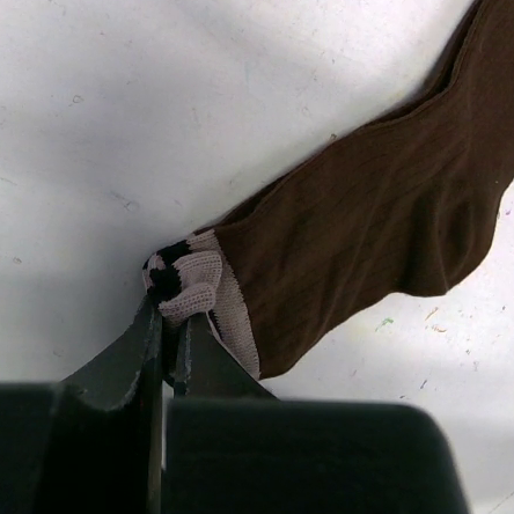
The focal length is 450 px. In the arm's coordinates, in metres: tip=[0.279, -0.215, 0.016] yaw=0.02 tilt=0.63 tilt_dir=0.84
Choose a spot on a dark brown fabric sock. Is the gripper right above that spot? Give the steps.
Dark brown fabric sock: at (389, 211)
Where the gripper would land: (167, 294)
Gap right in the image ~ 0.093 m
Gap up in the image ~ 0.019 m
Image right, in the arm's axes = (cos(yaw), sin(yaw)) = (cos(0.02), sin(0.02)) = (1.000, 0.020)
Image up, in the arm's axes = (-sin(yaw), cos(yaw)) = (-0.020, 1.000)
Move = gap right * image right + gap up * image up = 0.093 * (1.000, 0.020) + 0.019 * (-0.020, 1.000) = (0.093, 0.021) m
Target = tip + move = (0.279, -0.215) + (0.093, 0.021) = (0.372, -0.194) m
Length of the move = sqrt(0.093**2 + 0.021**2) = 0.095 m
Lined up (within 0.02 m)? 0.095 >= 0.02, so no
